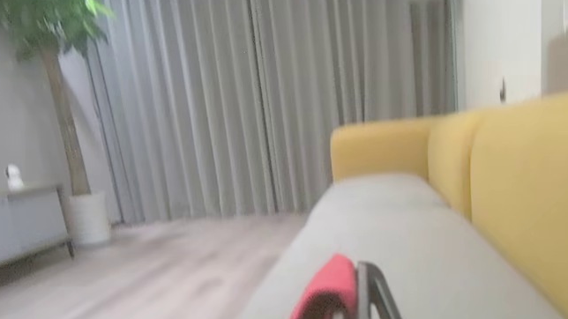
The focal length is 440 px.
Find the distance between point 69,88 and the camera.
around 3.55 metres
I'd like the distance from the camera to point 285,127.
around 3.68 metres
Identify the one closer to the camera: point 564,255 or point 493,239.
point 564,255
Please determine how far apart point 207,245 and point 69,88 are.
around 1.65 metres
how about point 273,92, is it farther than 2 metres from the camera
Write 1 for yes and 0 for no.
1
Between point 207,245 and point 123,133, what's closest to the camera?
point 207,245
